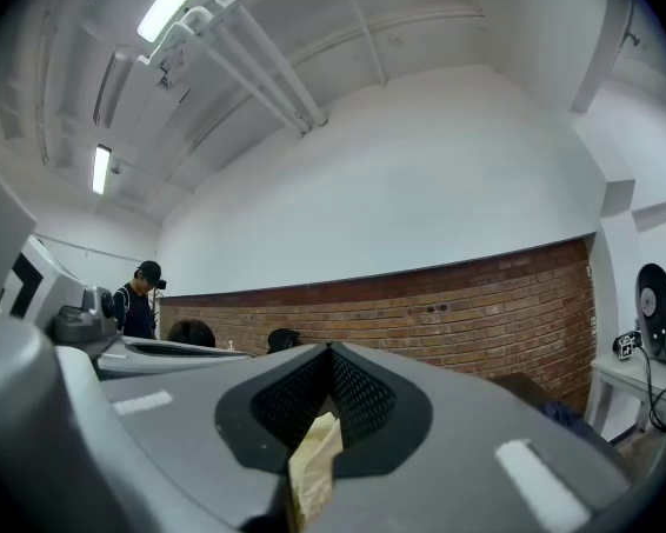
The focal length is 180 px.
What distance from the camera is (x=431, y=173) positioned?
88.6 centimetres

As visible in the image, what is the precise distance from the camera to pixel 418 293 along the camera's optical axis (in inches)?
38.20

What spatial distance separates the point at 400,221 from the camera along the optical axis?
0.938 metres

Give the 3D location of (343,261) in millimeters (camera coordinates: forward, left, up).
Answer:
(1054, -59, 28)

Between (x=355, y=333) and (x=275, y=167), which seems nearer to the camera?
(x=355, y=333)

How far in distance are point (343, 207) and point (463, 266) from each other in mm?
803

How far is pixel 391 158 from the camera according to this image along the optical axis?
1004mm

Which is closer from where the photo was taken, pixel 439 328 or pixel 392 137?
pixel 439 328

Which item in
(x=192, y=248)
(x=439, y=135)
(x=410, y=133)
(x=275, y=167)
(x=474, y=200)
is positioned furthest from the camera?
(x=192, y=248)

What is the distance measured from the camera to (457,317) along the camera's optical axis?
0.861 meters

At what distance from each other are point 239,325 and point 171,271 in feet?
6.259

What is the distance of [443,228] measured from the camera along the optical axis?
835 millimetres

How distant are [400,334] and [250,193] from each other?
68.70 inches

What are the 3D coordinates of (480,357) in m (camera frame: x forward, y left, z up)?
(0.768, -0.815, -0.511)

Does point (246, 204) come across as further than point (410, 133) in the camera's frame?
Yes

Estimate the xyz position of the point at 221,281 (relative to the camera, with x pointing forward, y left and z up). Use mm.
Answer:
(1564, 1079, -158)

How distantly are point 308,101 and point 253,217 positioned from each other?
108.7 cm

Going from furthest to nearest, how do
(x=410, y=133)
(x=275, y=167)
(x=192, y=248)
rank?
(x=192, y=248)
(x=275, y=167)
(x=410, y=133)

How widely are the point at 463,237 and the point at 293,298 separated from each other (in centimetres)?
117.5

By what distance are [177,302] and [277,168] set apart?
2653 mm

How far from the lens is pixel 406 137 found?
3.188 ft

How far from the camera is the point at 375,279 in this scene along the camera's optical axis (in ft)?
3.557

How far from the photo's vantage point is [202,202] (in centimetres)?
204.8
